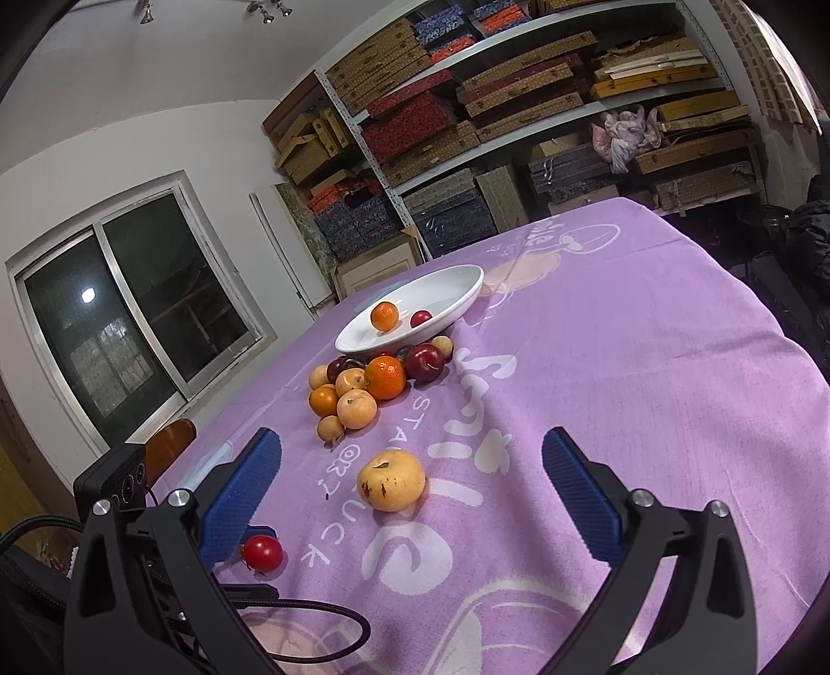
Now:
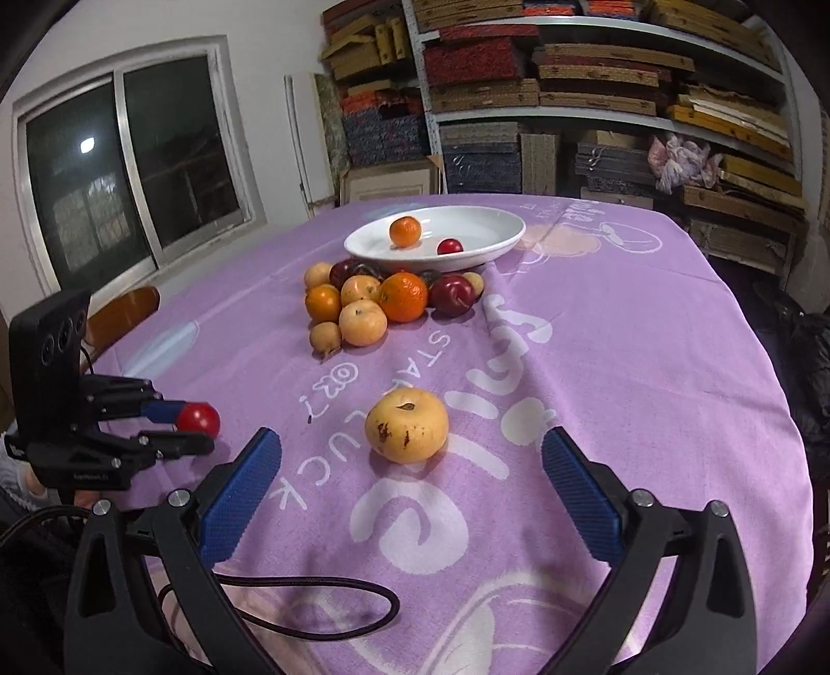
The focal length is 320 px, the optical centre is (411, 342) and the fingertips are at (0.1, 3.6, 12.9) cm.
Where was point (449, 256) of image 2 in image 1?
[419, 327]
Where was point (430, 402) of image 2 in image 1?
[401, 457]
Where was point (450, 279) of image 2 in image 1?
[418, 350]
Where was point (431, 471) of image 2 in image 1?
[418, 512]
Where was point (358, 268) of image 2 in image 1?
[347, 363]
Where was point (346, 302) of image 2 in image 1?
[340, 395]
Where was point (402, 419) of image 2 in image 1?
[378, 476]
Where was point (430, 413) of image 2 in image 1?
[402, 466]
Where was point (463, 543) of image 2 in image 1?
[449, 564]
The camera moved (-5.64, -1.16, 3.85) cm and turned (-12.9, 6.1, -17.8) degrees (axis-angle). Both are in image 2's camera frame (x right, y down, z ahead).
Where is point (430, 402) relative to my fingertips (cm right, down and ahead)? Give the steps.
Match in image 1: (401, 457)
Lens distortion: small
Corrected for the turn = (401, 457) rotated by (12.9, -6.1, 17.8) degrees = (346, 369)
Disparity in x = 346 − 430 = -84 px
Pixels from centre = 346 − 411 = -65 px
Depth = (focal length × move right − pixels from centre × move ahead) ÷ disparity = (320 × (-5.64) − (-65) × 3.85) ÷ (-84) = (-1804.8 − (-250.25)) ÷ (-84) = -1554.55 ÷ (-84) = 18.5 cm
Right of the camera = (x − centre x) × depth ÷ focal length = (430 − 411) × 18.5 ÷ 320 = 1.1 cm
Down from the camera = (y − centre y) × depth ÷ focal length = (402 − 342) × 18.5 ÷ 320 = 3.5 cm
From the fingertips = (right, down, depth) − fingertips = (1.1, 3.5, 18.5) − (0.1, 3.6, 12.9) = (1.0, -0.1, 5.6) cm
Between the fingers? no
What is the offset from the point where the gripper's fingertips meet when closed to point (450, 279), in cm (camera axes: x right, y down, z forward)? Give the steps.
Match in image 1: (418, 350)
Lens distortion: small
Corrected for the turn = (418, 350) rotated by (12.9, -6.1, 17.8) degrees = (393, 275)
Disparity in x = 393 − 450 = -57 px
Pixels from centre = 393 − 411 = -18 px
Depth = (focal length × move right − pixels from centre × move ahead) ÷ disparity = (320 × (-5.64) − (-18) × 3.85) ÷ (-57) = (-1804.8 − (-69.3)) ÷ (-57) = -1735.5 ÷ (-57) = 30.4 cm
Right of the camera = (x − centre x) × depth ÷ focal length = (450 − 411) × 30.4 ÷ 320 = 3.7 cm
Down from the camera = (y − centre y) × depth ÷ focal length = (279 − 342) × 30.4 ÷ 320 = -6.0 cm
From the fingertips = (right, down, depth) − fingertips = (3.7, -6.0, 30.4) − (0.1, 3.6, 12.9) = (3.6, -9.6, 17.5) cm
Between the fingers? no
